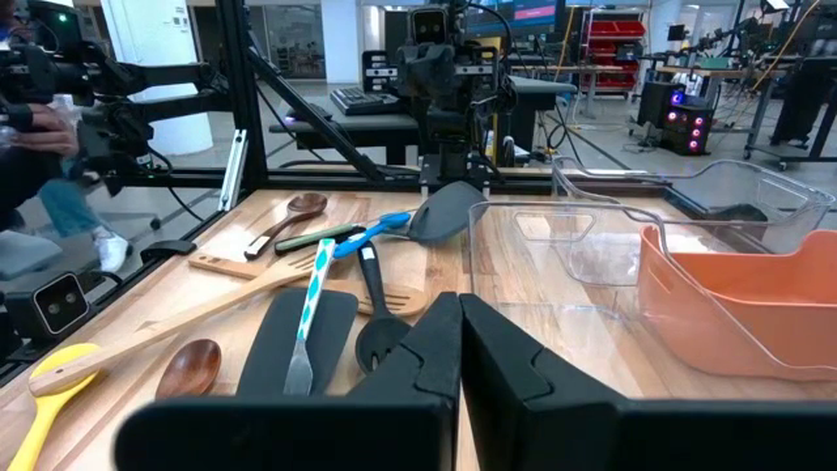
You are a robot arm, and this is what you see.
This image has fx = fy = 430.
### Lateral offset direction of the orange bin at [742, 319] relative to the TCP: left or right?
right

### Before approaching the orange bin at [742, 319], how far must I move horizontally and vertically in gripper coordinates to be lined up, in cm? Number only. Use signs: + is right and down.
22.1, 10.7

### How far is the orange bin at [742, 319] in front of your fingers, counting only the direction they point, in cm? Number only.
16.8

